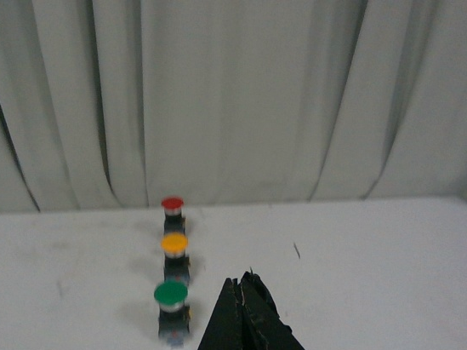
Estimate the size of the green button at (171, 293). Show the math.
Actual size ≈ 3.6 cm
Endpoints: (154, 293), (186, 293)
Apparent size = 186 − 154 = 32 px
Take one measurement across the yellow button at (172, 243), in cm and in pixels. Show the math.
Actual size ≈ 3.5 cm
Endpoints: (162, 243), (187, 243)
Apparent size = 187 − 162 = 25 px
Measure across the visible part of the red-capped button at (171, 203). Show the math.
Actual size ≈ 3.7 cm
Endpoints: (161, 203), (183, 203)
Apparent size = 183 − 161 = 22 px
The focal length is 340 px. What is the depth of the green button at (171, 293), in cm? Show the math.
Distance from the camera = focal length × actual size ÷ apparent size = 340 × 3.6 ÷ 32 = 38.2 cm
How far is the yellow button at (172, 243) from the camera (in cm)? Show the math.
Distance from the camera = focal length × actual size ÷ apparent size = 340 × 3.5 ÷ 25 = 47.6 cm
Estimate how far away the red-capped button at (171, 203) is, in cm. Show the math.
Distance from the camera = focal length × actual size ÷ apparent size = 340 × 3.7 ÷ 22 = 57.2 cm
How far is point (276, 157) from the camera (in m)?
0.636
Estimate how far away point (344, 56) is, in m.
0.547
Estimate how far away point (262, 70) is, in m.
0.544
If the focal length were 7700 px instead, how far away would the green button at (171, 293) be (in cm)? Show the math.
Distance from the camera = focal length × actual size ÷ apparent size = 7700 × 3.6 ÷ 32 = 866.2 cm
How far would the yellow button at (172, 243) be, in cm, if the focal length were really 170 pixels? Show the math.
Distance from the camera = focal length × actual size ÷ apparent size = 170 × 3.5 ÷ 25 = 23.8 cm
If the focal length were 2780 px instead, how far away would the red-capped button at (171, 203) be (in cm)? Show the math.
Distance from the camera = focal length × actual size ÷ apparent size = 2780 × 3.7 ÷ 22 = 467.5 cm
